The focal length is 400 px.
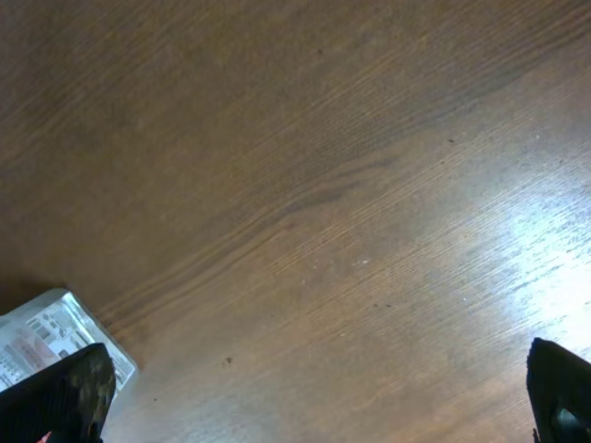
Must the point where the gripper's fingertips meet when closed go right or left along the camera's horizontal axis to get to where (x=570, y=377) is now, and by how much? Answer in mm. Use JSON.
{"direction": "right", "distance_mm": 49}

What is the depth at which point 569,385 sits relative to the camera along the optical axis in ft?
0.25

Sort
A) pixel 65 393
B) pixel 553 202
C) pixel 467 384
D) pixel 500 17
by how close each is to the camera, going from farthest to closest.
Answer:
1. pixel 467 384
2. pixel 553 202
3. pixel 500 17
4. pixel 65 393

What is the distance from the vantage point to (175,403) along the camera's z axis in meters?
0.39

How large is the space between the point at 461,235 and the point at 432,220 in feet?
0.09

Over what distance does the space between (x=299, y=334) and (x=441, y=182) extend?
17.9cm

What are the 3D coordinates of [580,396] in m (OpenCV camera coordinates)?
(0.053, 0.033, 0.073)

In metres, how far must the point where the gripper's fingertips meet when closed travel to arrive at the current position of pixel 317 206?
0.24

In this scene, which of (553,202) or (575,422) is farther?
(553,202)

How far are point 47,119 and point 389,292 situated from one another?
1.041ft

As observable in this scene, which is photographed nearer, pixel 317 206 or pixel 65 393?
pixel 65 393

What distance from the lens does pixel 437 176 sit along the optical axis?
0.32 metres

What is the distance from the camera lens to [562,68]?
292 mm

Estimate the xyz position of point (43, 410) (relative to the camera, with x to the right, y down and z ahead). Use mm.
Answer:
(-41, 31, 66)

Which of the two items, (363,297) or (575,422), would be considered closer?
(575,422)

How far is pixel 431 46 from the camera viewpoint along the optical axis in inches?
11.59

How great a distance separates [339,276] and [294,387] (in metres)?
0.12

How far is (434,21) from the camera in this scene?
290mm

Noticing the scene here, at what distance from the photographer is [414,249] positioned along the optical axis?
333 millimetres

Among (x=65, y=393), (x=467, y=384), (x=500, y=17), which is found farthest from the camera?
(x=467, y=384)

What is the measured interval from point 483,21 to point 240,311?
11.91 inches

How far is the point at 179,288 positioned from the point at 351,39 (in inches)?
9.84

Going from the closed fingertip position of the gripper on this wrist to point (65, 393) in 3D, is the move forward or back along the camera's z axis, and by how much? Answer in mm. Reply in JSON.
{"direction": "back", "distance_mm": 24}

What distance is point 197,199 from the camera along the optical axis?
334 mm

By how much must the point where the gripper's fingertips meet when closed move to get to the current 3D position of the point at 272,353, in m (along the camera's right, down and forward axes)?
(-0.023, 0.086, 0.270)

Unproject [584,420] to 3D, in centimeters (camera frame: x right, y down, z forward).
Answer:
(5.3, 3.7, 7.2)

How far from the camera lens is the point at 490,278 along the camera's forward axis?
0.34 metres
